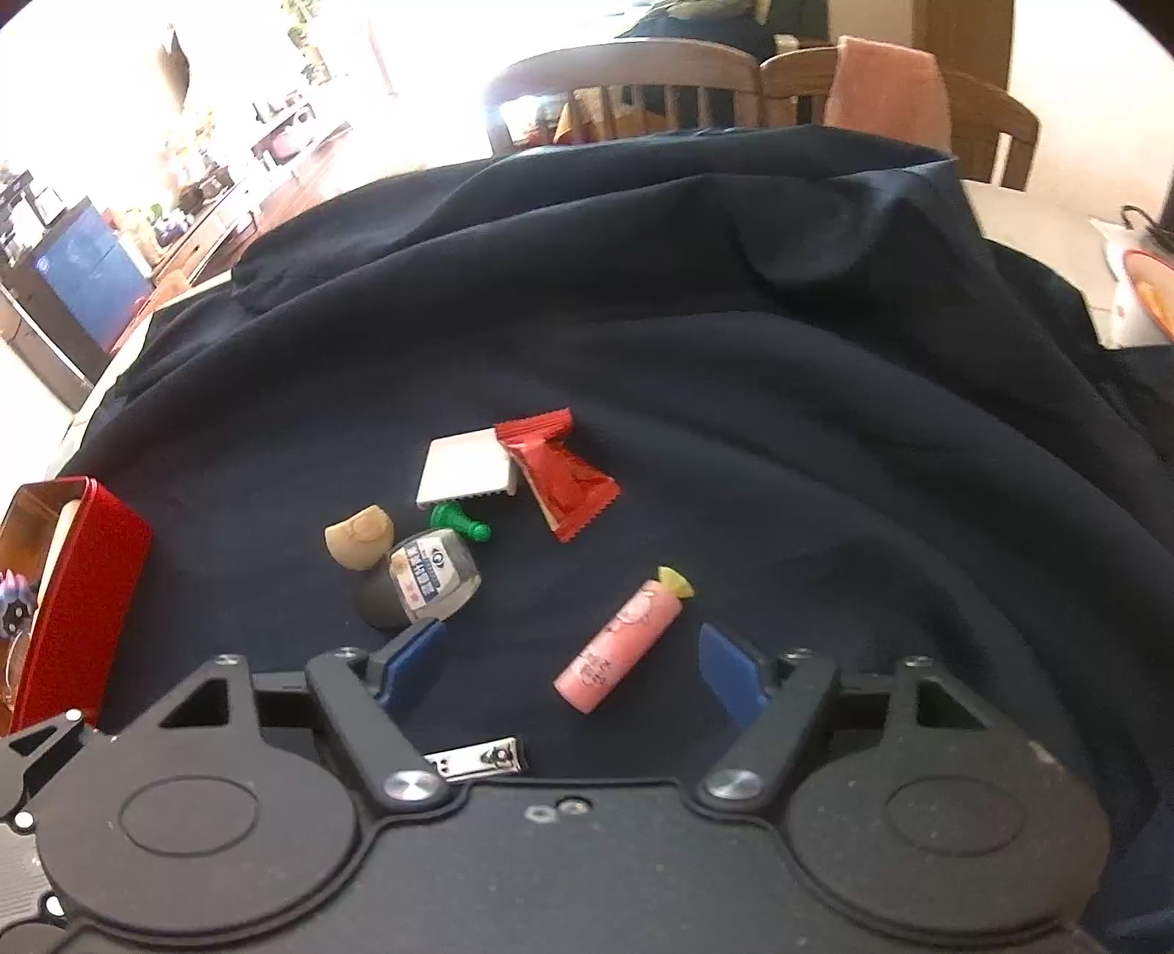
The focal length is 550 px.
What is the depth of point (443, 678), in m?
0.199
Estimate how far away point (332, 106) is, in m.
2.822
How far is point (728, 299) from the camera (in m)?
0.252
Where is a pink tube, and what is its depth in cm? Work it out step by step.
Pixel: (621, 646)
Edge pixels: (567, 702), (684, 578)
Size in pixels = √((684 − 567)² + (702 − 578)²) = 170 px
True size ≈ 6.0 cm
Distance from the camera = focal length × true size / size in pixels = 550 × 6.0 / 170 = 19.4 cm
